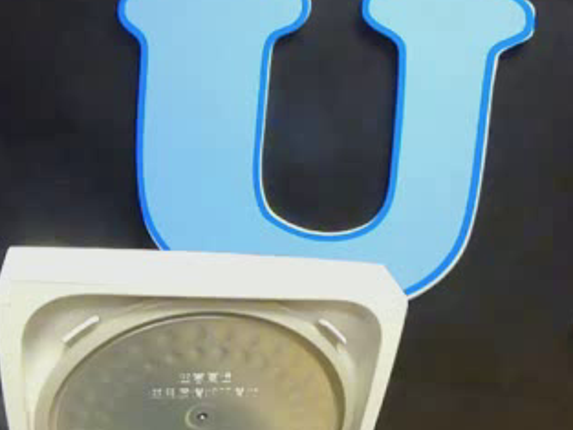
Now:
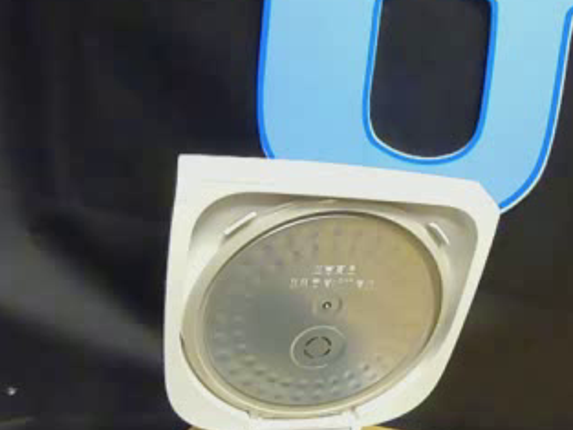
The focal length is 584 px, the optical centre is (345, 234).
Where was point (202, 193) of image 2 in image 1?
[29, 295]
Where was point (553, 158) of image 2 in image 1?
[480, 223]
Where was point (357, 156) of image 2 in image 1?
[241, 236]
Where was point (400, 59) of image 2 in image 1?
[294, 115]
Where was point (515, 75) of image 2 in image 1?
[430, 129]
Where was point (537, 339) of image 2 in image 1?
[472, 424]
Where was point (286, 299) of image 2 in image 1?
[152, 410]
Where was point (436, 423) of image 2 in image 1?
out of view
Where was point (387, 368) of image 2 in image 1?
out of view
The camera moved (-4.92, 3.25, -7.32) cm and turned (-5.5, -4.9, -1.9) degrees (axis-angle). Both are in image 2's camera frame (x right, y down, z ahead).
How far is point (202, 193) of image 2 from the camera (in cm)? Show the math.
In image 1: (29, 295)
Lens distortion: too large to triangulate
Depth ≈ 35.3 cm
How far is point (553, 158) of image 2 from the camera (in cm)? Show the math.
In image 1: (480, 223)
Lens distortion: too large to triangulate
Depth ≈ 53.2 cm
